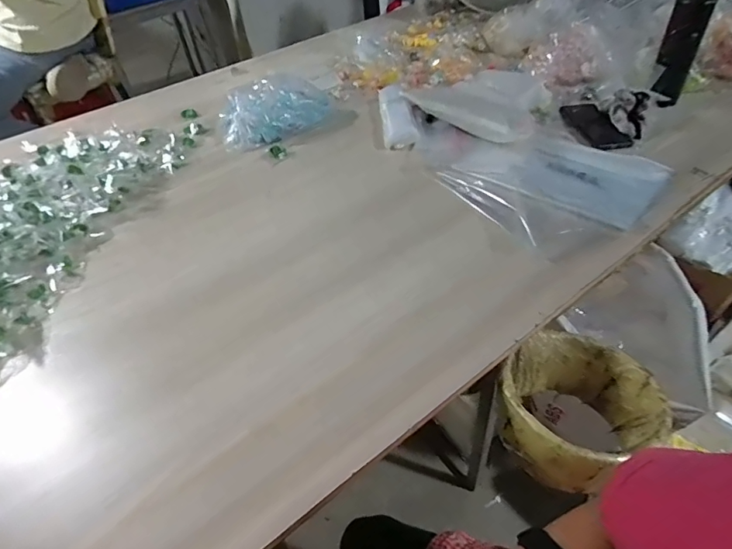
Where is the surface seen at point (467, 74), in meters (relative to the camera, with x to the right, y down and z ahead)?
(0.227, -0.447, 1.010)

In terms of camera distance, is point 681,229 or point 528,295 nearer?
point 528,295

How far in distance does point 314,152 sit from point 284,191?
10.8 centimetres

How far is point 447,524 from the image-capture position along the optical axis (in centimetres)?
110.7

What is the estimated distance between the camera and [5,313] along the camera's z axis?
643 mm

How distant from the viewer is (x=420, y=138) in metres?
0.85

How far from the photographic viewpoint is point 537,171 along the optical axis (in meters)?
0.77

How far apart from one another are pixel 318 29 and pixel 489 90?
124.4cm

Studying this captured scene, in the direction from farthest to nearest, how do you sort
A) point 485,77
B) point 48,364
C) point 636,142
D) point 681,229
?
point 681,229
point 485,77
point 636,142
point 48,364

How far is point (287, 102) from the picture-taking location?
0.94 m

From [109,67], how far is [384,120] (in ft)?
3.71

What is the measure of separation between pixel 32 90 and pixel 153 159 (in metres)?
0.85

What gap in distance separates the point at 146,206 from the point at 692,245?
1166 millimetres

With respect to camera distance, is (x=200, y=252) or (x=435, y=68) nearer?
(x=200, y=252)

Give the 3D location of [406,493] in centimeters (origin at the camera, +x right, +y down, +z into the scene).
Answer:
(10.1, 54.6, 112.8)

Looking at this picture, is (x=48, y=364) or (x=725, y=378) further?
(x=725, y=378)

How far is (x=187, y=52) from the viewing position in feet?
7.45

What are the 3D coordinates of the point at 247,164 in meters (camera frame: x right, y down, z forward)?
(-0.232, -0.217, 0.888)

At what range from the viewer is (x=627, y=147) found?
32.38 inches

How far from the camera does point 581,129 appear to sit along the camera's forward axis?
34.64 inches

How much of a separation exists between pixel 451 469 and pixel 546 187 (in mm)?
750

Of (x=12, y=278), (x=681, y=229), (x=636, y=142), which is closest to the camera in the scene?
(x=12, y=278)

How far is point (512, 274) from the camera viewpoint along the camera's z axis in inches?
25.89
